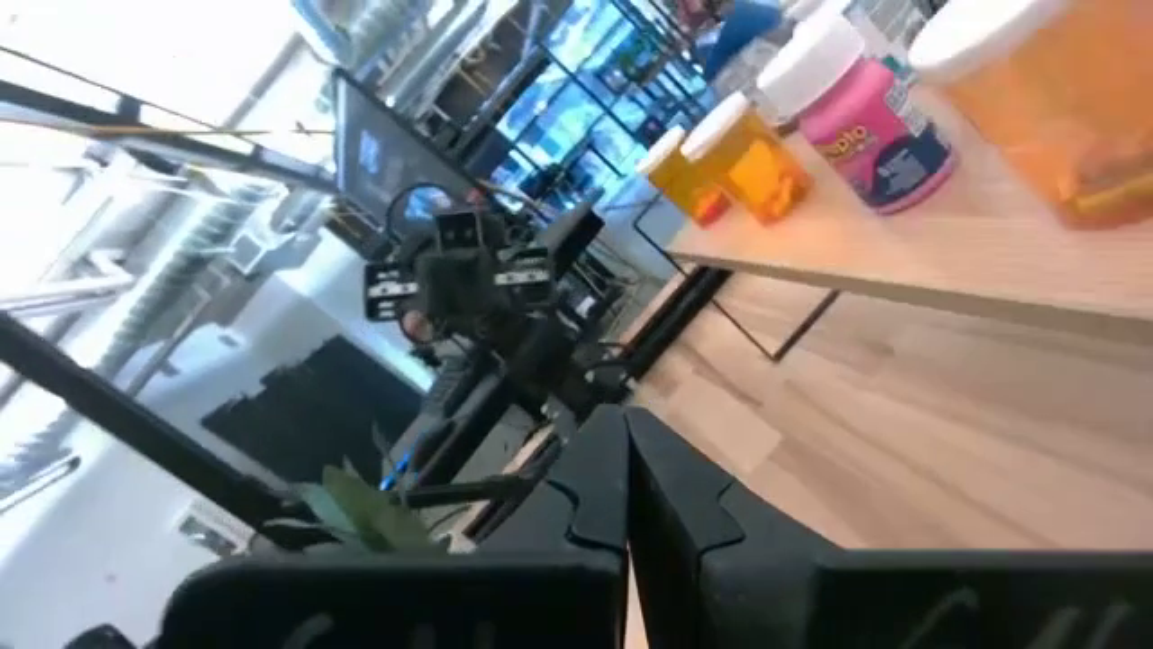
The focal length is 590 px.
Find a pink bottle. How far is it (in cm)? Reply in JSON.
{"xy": [822, 83], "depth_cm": 21.9}
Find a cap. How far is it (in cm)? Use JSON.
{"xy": [730, 109], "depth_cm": 32.9}
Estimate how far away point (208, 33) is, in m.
3.18
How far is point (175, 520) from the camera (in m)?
3.61
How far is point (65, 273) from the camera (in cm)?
348.6
